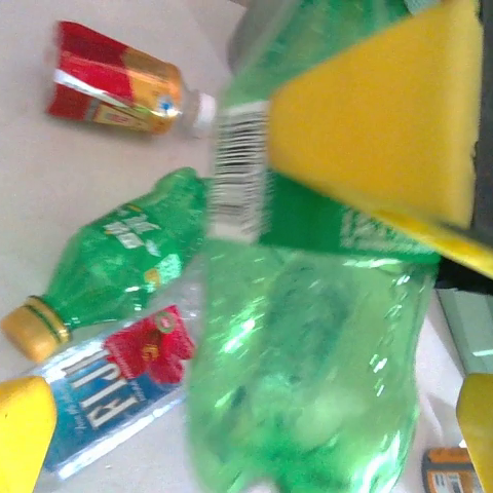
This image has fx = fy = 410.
Q1. If a robot asked for the leftmost of the green bottle near (129, 252) and the yellow cap near (32, 326) picked the green bottle near (129, 252), did it make a mistake?
A1. yes

Q2. Are both of these false from the camera's view: 'the green bottle near (129, 252) is left of the gripper' and 'the gripper is right of the green bottle near (129, 252)'?
A2. no

Q3. If you faced the camera, which of your ears, right or left, would be farther from the yellow cap near (32, 326)?
A3. left

Q4. Which is safer from a crop that removes the top part of the photo, the yellow cap near (32, 326) or the green bottle near (129, 252)?
A4. the yellow cap

